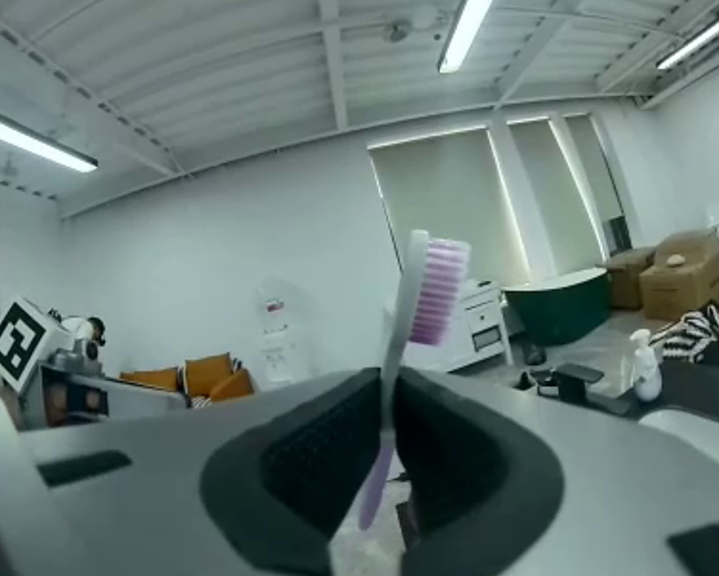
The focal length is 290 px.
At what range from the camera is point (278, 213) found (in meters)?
2.91

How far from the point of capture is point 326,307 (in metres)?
2.96

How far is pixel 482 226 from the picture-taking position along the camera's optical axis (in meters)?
2.97

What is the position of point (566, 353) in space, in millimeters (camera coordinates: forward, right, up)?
(2228, 1818, -651)

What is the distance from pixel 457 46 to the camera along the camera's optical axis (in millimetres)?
1451

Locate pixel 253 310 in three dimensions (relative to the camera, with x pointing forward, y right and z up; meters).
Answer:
(2.956, -1.091, -0.254)

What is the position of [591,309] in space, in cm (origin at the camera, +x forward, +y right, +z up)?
(235.8, 225.9, -29.8)

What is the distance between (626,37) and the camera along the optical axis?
1580 millimetres

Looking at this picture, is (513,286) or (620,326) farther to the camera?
(513,286)

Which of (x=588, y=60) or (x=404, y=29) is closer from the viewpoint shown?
(x=404, y=29)

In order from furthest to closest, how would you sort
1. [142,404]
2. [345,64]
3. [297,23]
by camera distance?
[345,64] → [297,23] → [142,404]

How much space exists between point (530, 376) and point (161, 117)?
11.821 ft

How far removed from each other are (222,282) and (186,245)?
59.0 cm

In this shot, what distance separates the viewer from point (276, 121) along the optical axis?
2558 mm

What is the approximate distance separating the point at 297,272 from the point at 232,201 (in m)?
1.05

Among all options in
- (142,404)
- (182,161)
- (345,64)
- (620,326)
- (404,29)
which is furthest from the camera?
(182,161)

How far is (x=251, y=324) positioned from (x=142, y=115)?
86.06 inches

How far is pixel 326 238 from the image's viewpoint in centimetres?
292.9

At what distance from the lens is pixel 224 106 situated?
209.1cm

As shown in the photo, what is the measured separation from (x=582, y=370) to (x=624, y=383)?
1.73m

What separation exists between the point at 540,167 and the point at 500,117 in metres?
0.81

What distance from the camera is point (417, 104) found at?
261.4cm

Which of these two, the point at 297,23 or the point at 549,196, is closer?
the point at 297,23
